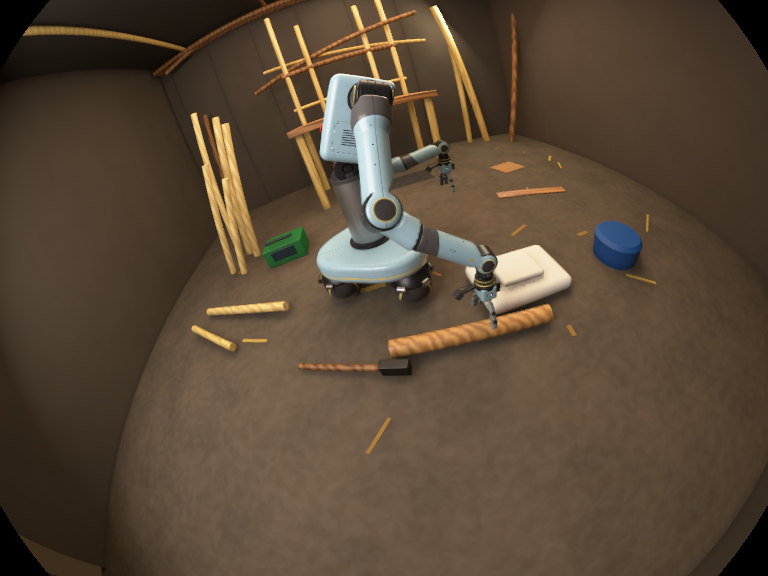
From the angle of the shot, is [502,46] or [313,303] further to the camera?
[502,46]

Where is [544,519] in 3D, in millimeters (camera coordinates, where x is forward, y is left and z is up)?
(419, -425, -613)

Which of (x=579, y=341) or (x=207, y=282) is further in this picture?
(x=207, y=282)

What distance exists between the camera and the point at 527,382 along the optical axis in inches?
29.34

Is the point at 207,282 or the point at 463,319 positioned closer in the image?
the point at 463,319

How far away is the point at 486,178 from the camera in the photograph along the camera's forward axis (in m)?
1.972

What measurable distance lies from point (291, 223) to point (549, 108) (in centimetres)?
308.9

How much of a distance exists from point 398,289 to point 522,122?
3.300 meters

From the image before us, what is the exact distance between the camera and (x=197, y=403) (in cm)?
100.7

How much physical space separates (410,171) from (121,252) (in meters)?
2.746

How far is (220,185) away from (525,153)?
12.094ft

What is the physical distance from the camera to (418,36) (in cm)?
213.6

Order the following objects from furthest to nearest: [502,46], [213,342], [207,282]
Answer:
[502,46] → [207,282] → [213,342]

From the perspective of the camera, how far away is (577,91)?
1.596 meters

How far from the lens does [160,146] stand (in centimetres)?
187.3

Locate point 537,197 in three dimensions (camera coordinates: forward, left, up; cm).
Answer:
(156.8, -107.0, 63.1)

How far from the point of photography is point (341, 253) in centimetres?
111.7

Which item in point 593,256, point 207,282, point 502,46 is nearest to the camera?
point 593,256

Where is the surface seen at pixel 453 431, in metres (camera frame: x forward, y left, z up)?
(0.707, -0.211, -0.435)

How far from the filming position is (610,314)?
2.609ft

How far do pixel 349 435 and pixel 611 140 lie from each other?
2958 mm

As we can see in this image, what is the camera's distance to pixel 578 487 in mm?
444

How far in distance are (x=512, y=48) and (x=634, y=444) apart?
366.2 cm
